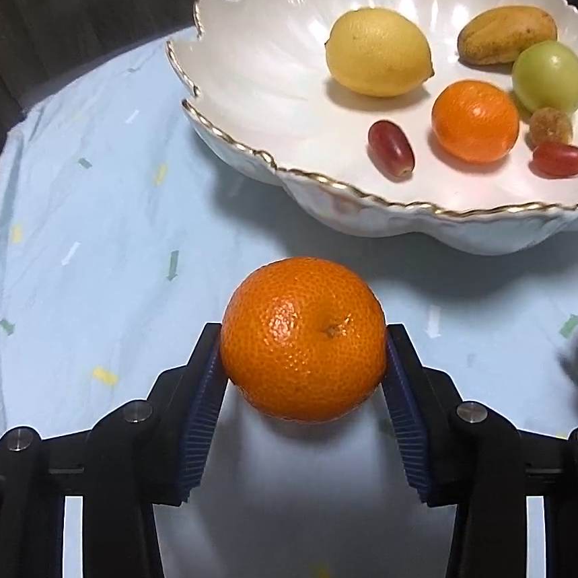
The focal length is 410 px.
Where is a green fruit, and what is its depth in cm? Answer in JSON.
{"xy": [549, 74], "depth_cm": 19.4}
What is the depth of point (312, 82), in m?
0.26
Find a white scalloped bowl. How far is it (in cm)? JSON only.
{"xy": [265, 104], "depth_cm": 23.0}
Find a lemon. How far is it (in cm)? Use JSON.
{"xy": [377, 52], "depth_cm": 20.7}
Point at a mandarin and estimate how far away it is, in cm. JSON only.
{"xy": [302, 338], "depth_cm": 9.7}
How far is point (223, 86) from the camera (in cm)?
20.7
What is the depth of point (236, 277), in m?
0.18
